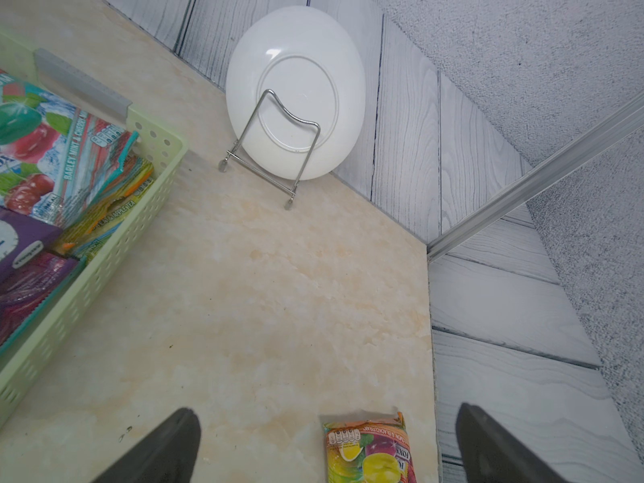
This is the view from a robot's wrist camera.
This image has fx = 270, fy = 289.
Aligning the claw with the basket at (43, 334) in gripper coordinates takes 18.2 cm left and 2.8 cm down.
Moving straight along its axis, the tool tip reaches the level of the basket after 6.8 cm.
